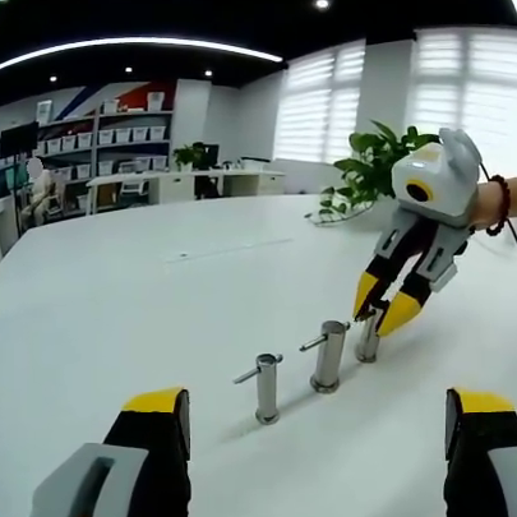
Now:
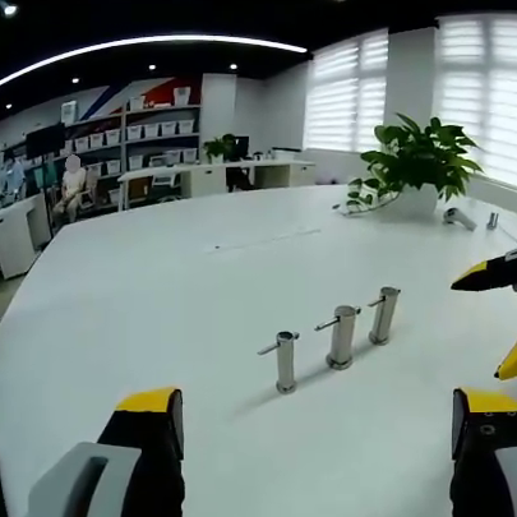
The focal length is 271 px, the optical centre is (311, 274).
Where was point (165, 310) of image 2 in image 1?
[128, 325]
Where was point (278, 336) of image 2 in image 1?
[259, 360]
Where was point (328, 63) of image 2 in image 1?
[303, 73]
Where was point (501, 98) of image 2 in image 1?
[476, 111]
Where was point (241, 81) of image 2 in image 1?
[215, 88]
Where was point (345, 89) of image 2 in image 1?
[318, 100]
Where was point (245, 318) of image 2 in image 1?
[216, 335]
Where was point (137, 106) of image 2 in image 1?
[110, 109]
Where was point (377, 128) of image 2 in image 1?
[352, 136]
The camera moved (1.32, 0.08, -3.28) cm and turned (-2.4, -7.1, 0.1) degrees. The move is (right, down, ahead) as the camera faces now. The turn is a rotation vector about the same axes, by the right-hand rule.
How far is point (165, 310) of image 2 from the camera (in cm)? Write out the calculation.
In image 1: (128, 325)
Lens distortion: too large to triangulate
Depth by eye ≈ 32.3 cm
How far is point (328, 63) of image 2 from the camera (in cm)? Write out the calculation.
In image 1: (303, 73)
Lens distortion: too large to triangulate
Depth by eye ≈ 328.9 cm
